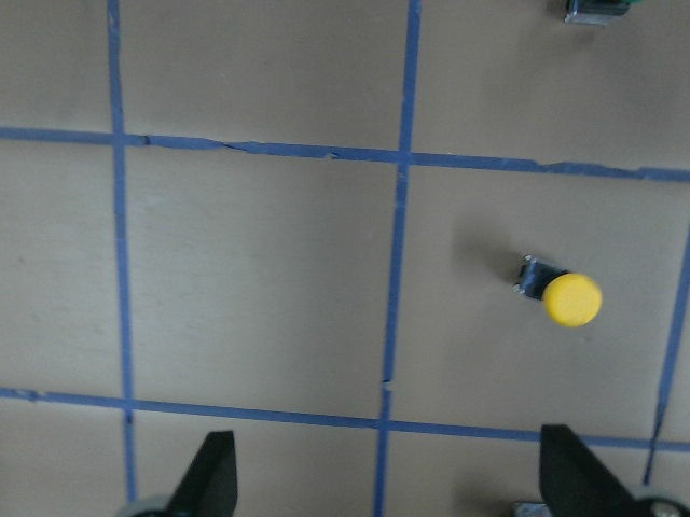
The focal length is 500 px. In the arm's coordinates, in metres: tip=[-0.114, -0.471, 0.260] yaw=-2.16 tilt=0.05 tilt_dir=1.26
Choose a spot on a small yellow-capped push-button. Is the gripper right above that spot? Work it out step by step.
Small yellow-capped push-button: pixel (574, 296)
Going straight down, the gripper lands at: (380, 288)
Gap right in the picture ~ 0.137 m
Gap up in the picture ~ 0.004 m
Picture right, in the arm's axes = (cos(yaw), sin(yaw)) = (cos(-2.16), sin(-2.16)) = (-0.556, -0.831)
Picture up, in the arm's axes = (-sin(yaw), cos(yaw)) = (0.831, -0.556)
Move = gap right * picture right + gap up * picture up = 0.137 * (-0.556, -0.831) + 0.004 * (0.831, -0.556) = (-0.073, -0.116) m
Target = tip + move = (-0.114, -0.471) + (-0.073, -0.116) = (-0.187, -0.587) m
Distance to move = sqrt((-0.073)**2 + (-0.116)**2) = 0.137 m
Lined up (within 0.02 m)? 0.137 >= 0.02, so no
